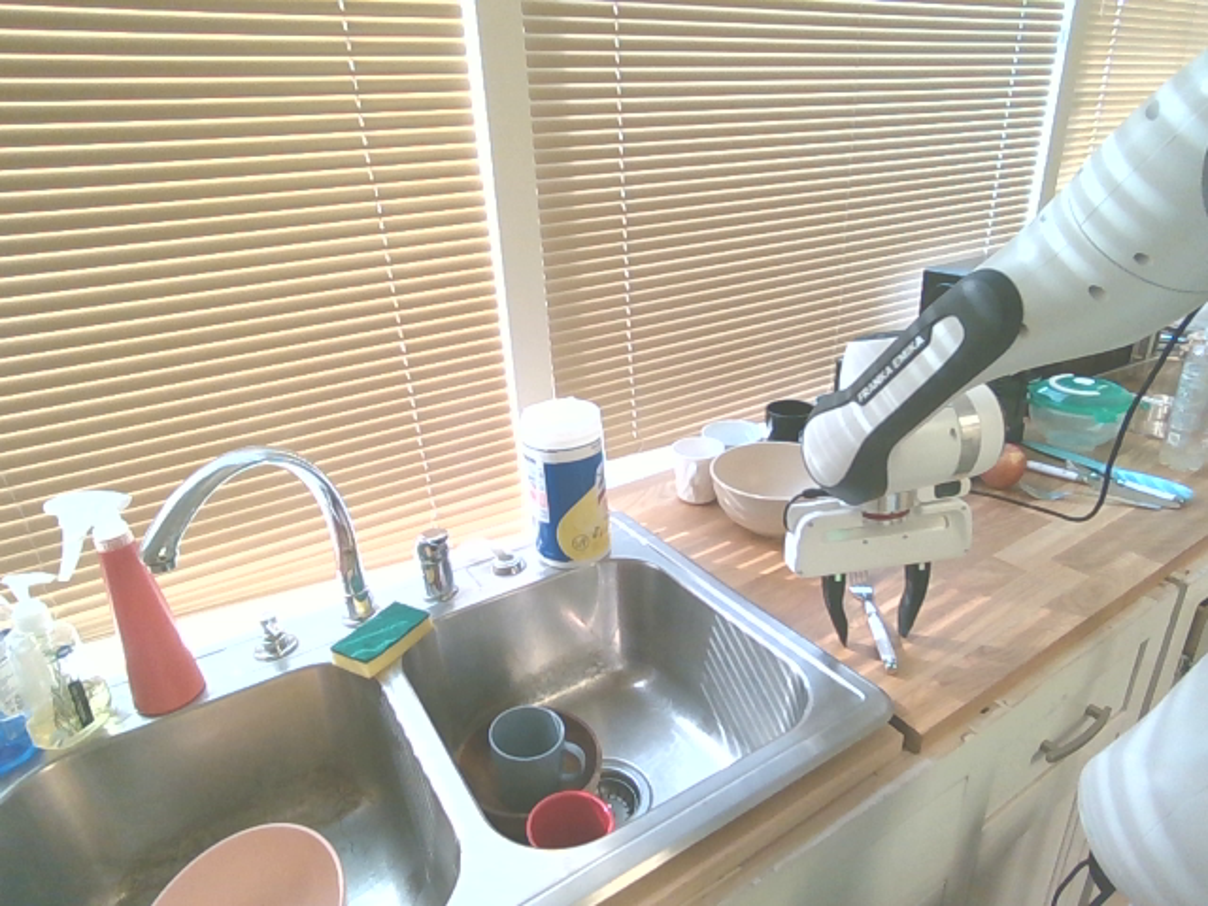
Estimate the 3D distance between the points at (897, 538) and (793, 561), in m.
0.11
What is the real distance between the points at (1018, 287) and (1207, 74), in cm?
13.8
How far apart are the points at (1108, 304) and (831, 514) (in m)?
0.37
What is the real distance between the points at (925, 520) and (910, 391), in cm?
29.0
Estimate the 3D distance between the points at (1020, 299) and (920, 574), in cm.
41.8
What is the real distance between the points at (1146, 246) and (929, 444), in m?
0.24
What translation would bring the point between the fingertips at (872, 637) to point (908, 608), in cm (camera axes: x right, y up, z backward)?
3.5, 3.5, 1.4
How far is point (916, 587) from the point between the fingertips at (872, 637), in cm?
7.7
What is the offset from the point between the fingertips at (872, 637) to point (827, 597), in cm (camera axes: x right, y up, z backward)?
-6.0, 5.0, 2.7
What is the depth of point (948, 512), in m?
0.79
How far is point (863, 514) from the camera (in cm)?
77.6
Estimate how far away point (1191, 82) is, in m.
0.38
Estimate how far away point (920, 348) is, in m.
0.54
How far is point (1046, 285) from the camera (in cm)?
46.6
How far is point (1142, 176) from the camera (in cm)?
40.5
